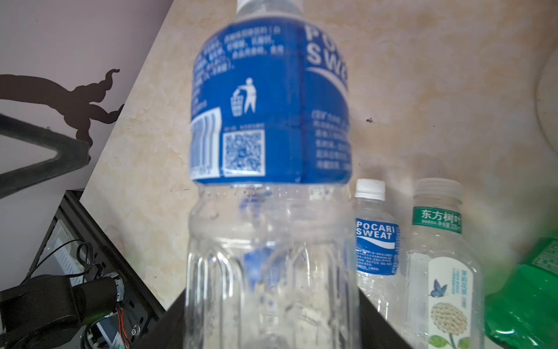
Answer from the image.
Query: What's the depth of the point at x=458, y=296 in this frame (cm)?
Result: The camera is 16.4 centimetres from the point at x=458, y=296.
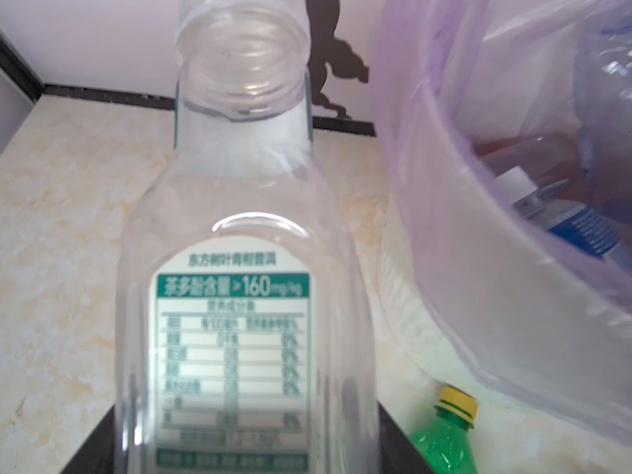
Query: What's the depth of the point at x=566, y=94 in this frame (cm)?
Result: The camera is 32.8 centimetres from the point at x=566, y=94.
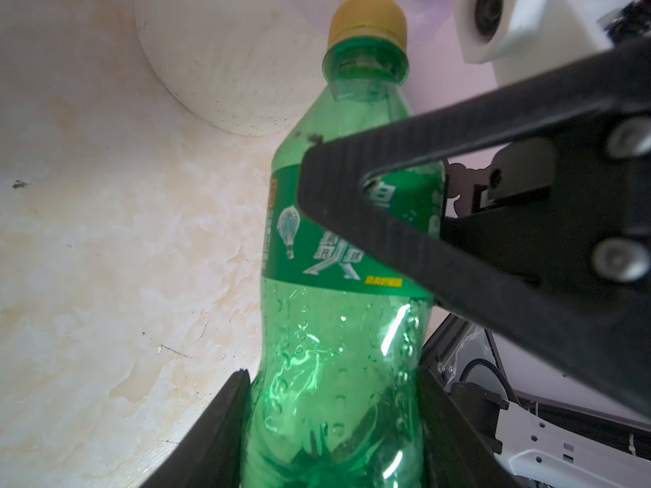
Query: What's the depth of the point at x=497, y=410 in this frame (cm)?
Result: The camera is 35.3 centimetres from the point at x=497, y=410.
